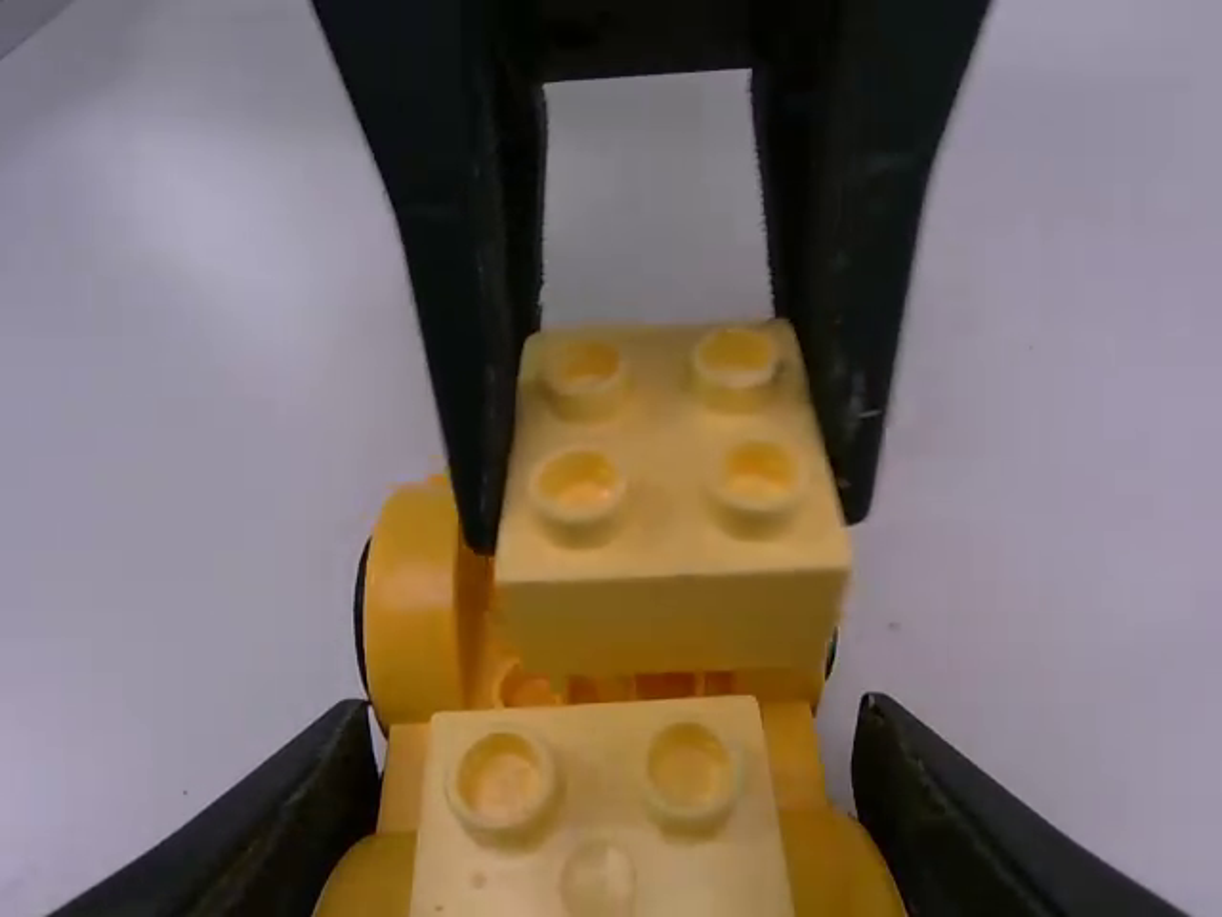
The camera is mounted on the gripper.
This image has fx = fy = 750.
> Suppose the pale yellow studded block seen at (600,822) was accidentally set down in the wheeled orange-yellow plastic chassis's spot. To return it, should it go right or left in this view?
left
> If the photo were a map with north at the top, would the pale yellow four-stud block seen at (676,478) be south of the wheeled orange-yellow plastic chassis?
no
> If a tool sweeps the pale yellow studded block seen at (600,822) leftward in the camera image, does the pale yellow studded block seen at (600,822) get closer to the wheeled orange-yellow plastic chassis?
no
